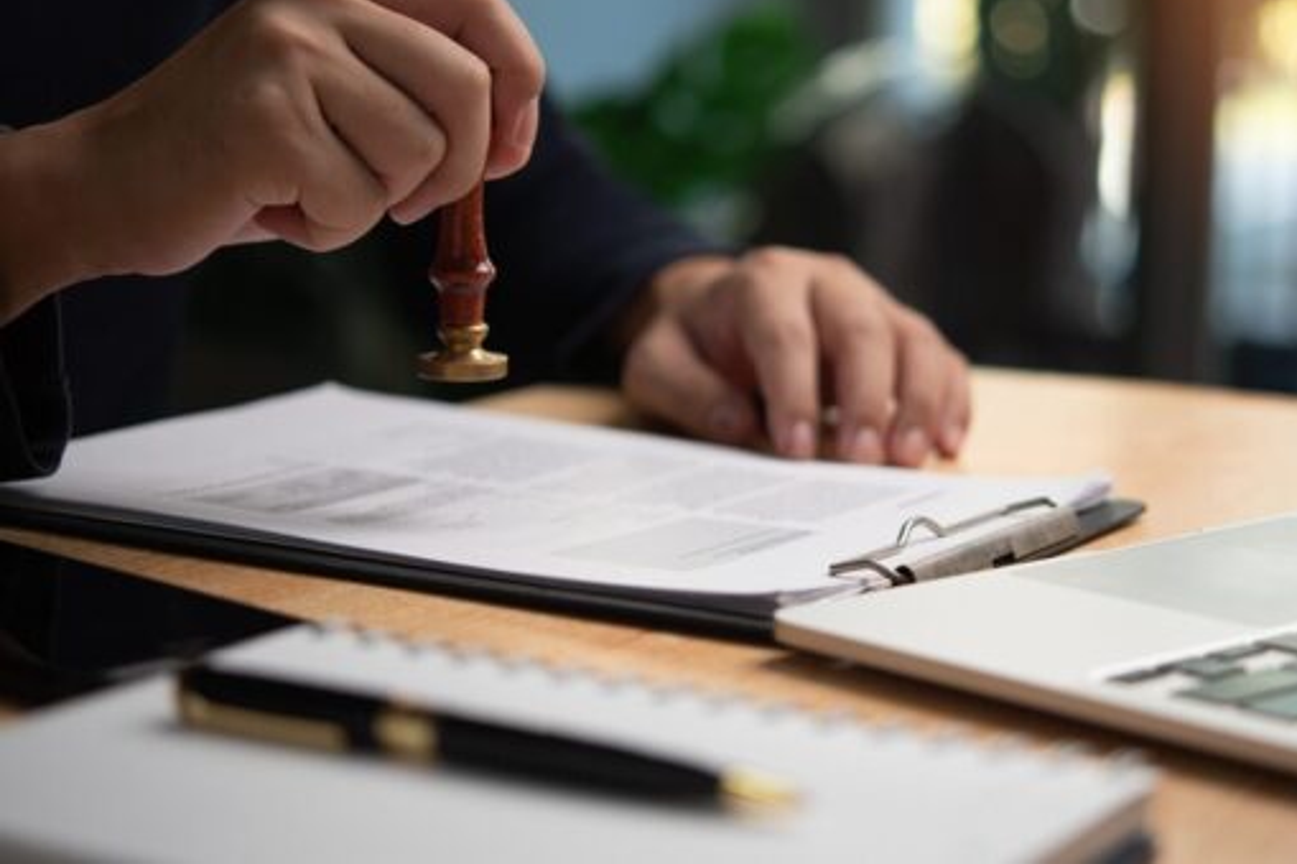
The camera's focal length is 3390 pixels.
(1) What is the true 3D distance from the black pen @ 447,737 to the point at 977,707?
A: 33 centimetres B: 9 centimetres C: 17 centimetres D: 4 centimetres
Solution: C
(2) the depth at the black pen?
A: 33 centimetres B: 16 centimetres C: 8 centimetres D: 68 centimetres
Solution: D
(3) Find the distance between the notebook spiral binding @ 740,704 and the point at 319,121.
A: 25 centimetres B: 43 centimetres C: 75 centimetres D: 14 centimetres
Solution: A
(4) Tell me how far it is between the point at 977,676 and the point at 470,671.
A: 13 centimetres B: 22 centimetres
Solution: A
